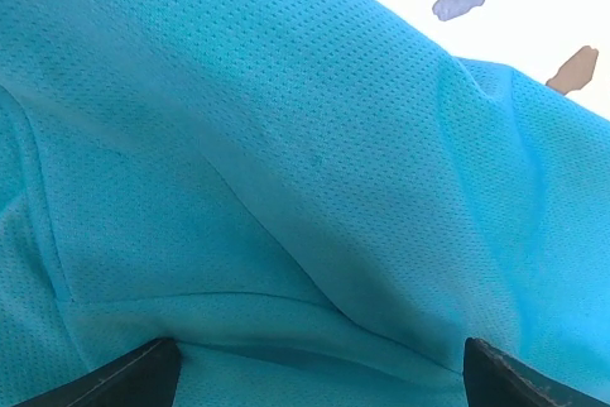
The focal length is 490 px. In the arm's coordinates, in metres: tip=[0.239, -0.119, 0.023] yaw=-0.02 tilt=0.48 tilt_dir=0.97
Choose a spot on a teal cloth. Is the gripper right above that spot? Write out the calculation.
Teal cloth: pixel (220, 156)
Going straight down, the gripper lands at: (316, 344)
Offset right in the image ≈ -0.023 m
Offset up in the image ≈ 0.059 m
Image right, in the arm's axes = (cos(yaw), sin(yaw)) = (cos(-0.02), sin(-0.02)) = (1.000, -0.020)
Image up, in the arm's axes = (-sin(yaw), cos(yaw)) = (0.020, 1.000)
Move = offset right × image right + offset up × image up = -0.023 × (1.000, -0.020) + 0.059 × (0.020, 1.000) = (-0.022, 0.059) m
Goal = tip + move = (0.239, -0.119) + (-0.022, 0.059) = (0.217, -0.060) m
Length of the move = √((-0.022)² + 0.059²) = 0.063 m
Lined up (within 0.02 m)? 0.063 ≥ 0.02, so no
